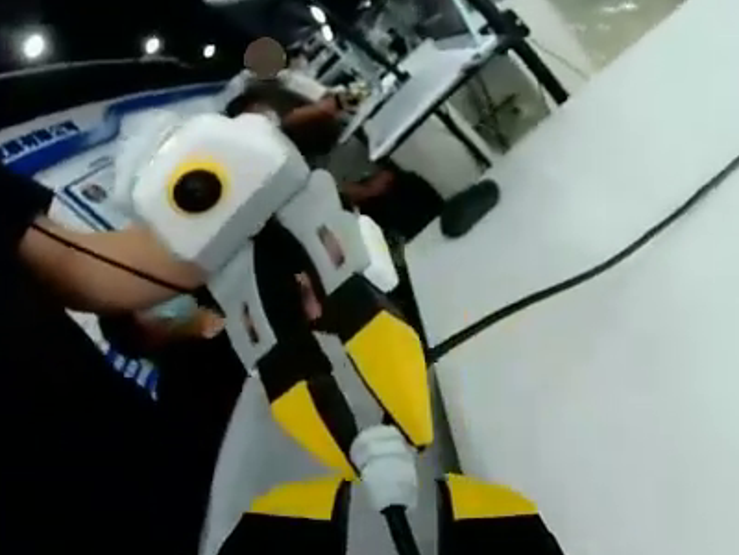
**For this image, determine the depth of the gland at (379, 459). Use inches.**
roughly 4.7 inches

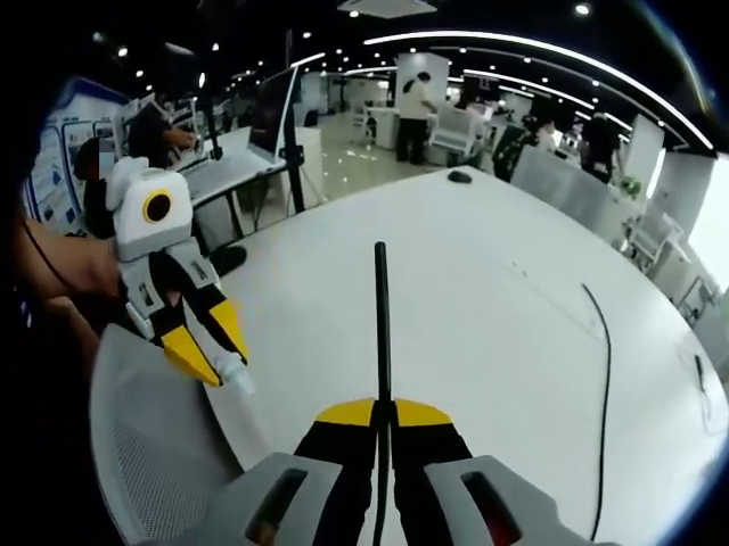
**For this image, determine the depth of the gland at (235, 372). Use inches.**
roughly 5.0 inches

